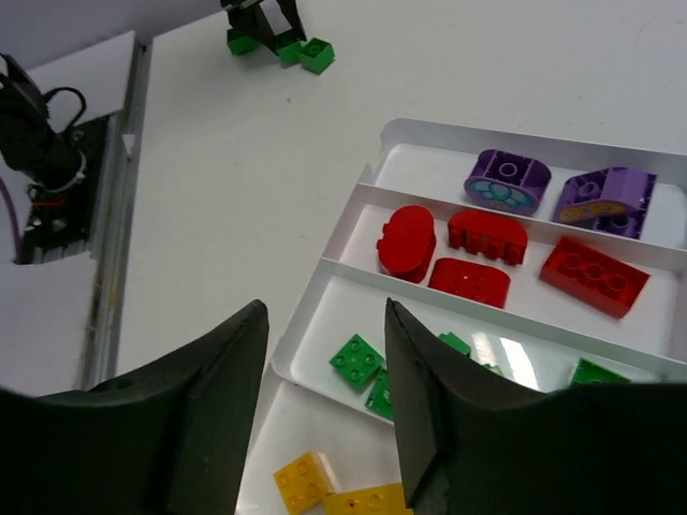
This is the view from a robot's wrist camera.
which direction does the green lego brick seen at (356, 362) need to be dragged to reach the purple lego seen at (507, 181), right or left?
right
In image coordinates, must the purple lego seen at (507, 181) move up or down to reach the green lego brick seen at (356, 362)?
down
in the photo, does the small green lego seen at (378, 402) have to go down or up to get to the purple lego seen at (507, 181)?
up
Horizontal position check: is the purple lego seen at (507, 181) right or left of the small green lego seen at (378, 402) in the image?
right
